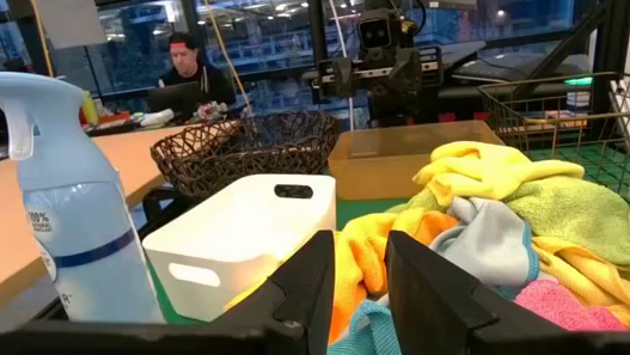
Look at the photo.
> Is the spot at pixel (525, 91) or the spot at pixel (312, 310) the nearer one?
The spot at pixel (312, 310).
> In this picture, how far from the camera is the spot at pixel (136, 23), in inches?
137 inches.
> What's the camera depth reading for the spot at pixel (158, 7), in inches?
135 inches.
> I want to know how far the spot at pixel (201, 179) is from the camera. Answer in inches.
21 inches.
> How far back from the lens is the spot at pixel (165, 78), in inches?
110 inches.
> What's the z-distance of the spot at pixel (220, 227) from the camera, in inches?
18 inches.
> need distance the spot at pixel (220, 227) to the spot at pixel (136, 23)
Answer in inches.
144 inches.
